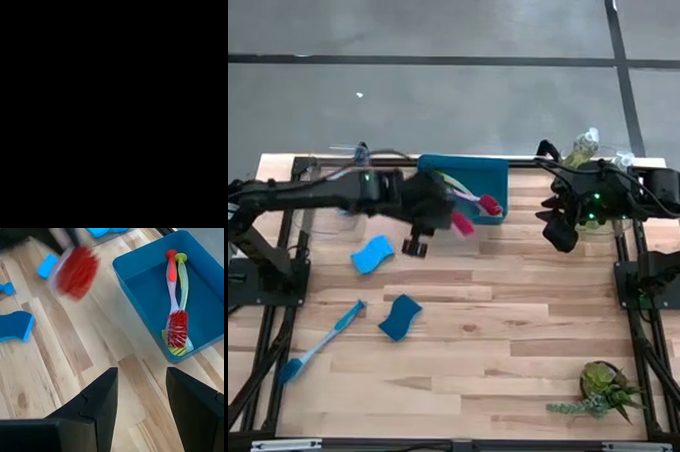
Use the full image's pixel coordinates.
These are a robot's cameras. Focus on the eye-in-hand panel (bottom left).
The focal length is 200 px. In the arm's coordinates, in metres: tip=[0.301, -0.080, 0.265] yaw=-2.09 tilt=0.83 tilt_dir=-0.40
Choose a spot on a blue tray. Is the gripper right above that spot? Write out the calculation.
Blue tray: at (221, 285)
Where the gripper would land: (153, 419)
Gap right in the picture ≈ 0.155 m
Gap up in the picture ≈ 0.253 m
Picture right, in the arm's axes = (cos(yaw), sin(yaw)) = (cos(-2.09), sin(-2.09)) = (-0.496, -0.868)
Picture up, in the arm's axes = (-sin(yaw), cos(yaw)) = (0.868, -0.496)
Move = gap right × picture right + gap up × picture up = 0.155 × (-0.496, -0.868) + 0.253 × (0.868, -0.496) = (0.143, -0.260) m
Target = tip + move = (0.301, -0.080) + (0.143, -0.260) = (0.444, -0.340) m
Length of the move = √(0.143² + (-0.260)²) = 0.297 m
Lined up (within 0.02 m)? 0.297 ≥ 0.02, so no
